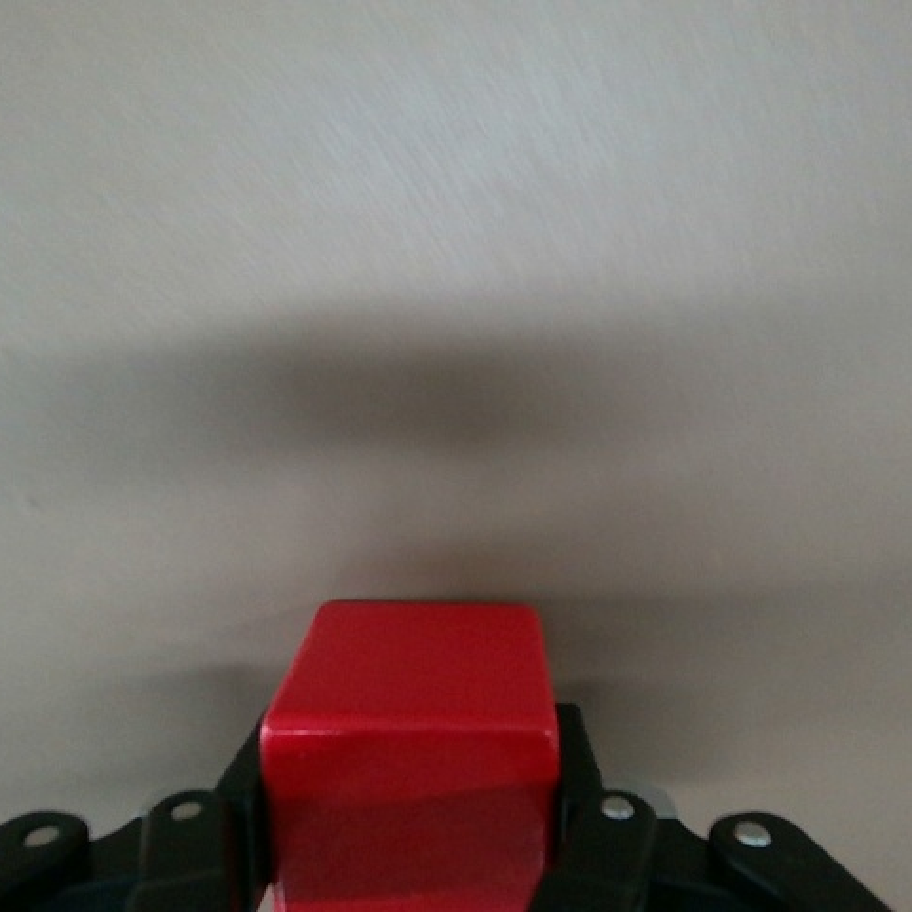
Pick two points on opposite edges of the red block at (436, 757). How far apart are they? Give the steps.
True size: about 4.7 cm
Edges: (263, 757), (557, 757)
Apparent size = 557 - 263 = 294 px
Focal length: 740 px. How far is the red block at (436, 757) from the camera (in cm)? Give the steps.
Depth = focal length * true size / apparent size = 740 * 4.7 / 294 = 11.8 cm
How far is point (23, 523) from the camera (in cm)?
15.7
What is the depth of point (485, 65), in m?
0.137
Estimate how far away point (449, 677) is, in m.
0.129
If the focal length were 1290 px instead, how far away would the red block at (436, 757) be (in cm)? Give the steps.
Depth = focal length * true size / apparent size = 1290 * 4.7 / 294 = 20.6 cm
